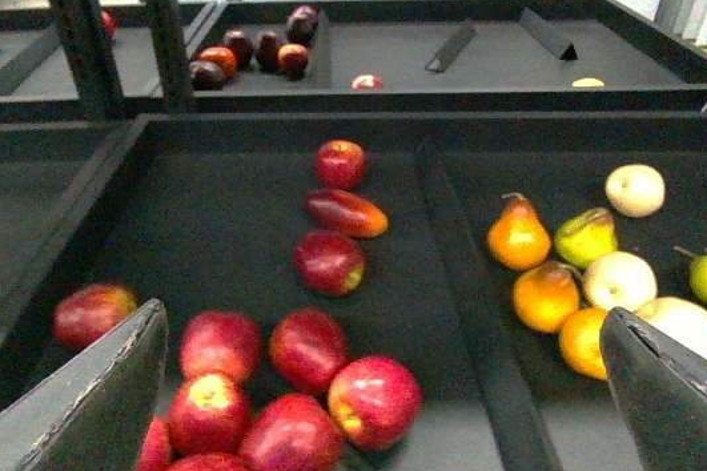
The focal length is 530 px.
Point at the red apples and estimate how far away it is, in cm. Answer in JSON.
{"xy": [373, 401], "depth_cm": 48.3}
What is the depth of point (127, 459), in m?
0.085
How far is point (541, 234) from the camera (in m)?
0.697
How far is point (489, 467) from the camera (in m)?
0.490
